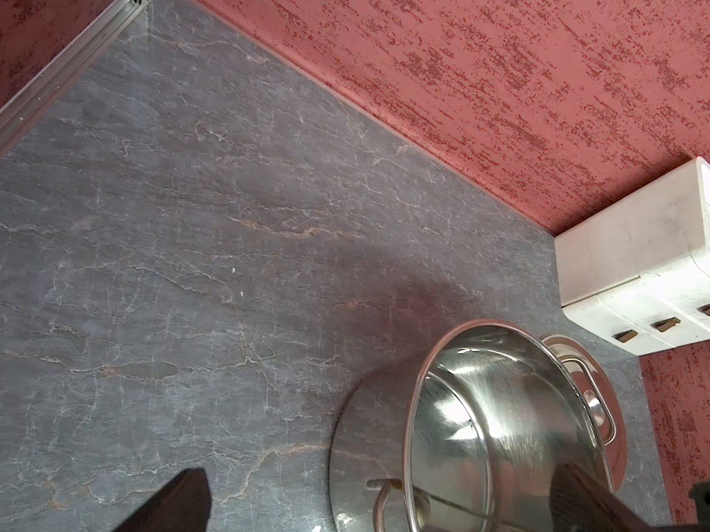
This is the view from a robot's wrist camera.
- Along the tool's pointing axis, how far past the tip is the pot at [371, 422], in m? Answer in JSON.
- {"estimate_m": 0.19}
